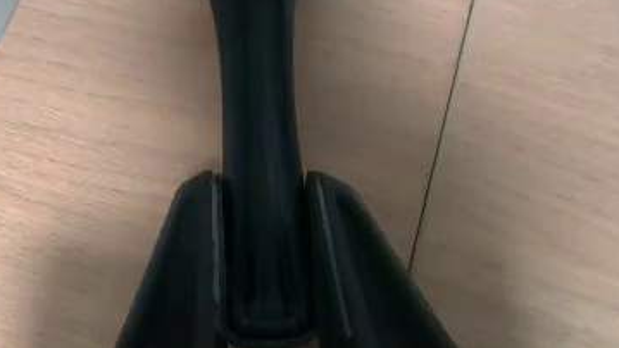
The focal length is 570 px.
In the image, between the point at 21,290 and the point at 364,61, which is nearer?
the point at 21,290

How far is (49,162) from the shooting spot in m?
0.142

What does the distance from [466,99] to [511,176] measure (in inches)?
0.99

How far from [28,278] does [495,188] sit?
12.3 centimetres

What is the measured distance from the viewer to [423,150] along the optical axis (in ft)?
0.527

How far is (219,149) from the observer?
0.150 meters

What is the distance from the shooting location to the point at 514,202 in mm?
158

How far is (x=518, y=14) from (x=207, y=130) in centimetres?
9.7

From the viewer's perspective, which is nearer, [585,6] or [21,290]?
[21,290]

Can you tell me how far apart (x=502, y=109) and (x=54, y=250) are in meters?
0.127

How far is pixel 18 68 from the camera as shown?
0.150m

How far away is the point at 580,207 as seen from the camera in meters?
0.160

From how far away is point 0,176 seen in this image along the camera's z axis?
0.138m

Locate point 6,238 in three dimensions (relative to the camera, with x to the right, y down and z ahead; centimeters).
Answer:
(-7.6, 1.6, 13.1)

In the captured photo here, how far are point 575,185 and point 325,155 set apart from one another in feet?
0.219

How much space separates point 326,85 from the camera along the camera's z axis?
16.4 centimetres

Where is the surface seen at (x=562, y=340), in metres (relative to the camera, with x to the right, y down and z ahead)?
(0.060, 0.040, 0.143)

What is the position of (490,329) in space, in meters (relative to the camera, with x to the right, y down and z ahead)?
(0.043, 0.038, 0.141)

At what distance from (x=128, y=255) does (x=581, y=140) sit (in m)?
0.126

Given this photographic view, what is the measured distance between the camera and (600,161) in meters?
0.165
